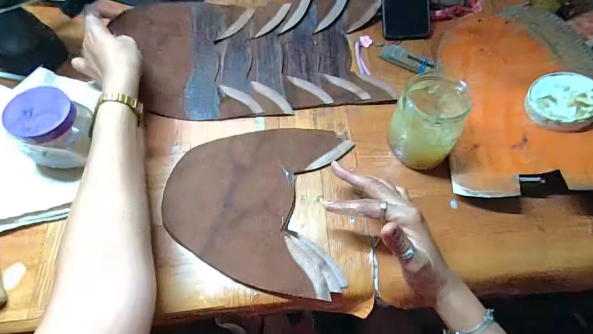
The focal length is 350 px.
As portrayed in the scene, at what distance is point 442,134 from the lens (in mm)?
397

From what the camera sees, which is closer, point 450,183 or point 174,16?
point 450,183

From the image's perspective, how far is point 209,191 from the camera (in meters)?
0.44

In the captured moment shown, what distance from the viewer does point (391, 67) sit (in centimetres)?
53.6

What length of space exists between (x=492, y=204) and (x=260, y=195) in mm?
284

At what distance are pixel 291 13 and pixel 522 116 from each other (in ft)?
1.23

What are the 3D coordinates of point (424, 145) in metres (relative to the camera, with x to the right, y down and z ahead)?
(0.149, -0.025, 0.406)

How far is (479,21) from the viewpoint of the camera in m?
0.56

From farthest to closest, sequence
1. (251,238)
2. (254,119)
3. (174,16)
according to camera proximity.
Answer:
(174,16) > (254,119) > (251,238)

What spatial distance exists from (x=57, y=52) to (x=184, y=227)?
37.3cm

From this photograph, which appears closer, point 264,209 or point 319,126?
point 264,209

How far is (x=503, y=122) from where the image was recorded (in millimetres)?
451

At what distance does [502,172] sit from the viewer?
1.380 ft

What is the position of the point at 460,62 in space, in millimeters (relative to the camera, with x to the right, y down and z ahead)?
(246, -157, 526)

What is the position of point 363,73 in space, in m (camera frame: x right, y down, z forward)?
(0.103, -0.143, 0.536)

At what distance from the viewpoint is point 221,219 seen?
421mm

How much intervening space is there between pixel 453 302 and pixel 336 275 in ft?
0.39

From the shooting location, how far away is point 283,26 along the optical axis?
1.878 ft

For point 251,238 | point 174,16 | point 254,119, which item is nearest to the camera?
point 251,238

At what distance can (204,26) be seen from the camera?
55.6 cm

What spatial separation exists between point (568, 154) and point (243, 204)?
1.286 feet

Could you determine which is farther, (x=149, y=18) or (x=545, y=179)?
(x=149, y=18)

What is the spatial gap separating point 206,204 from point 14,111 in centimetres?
22.9
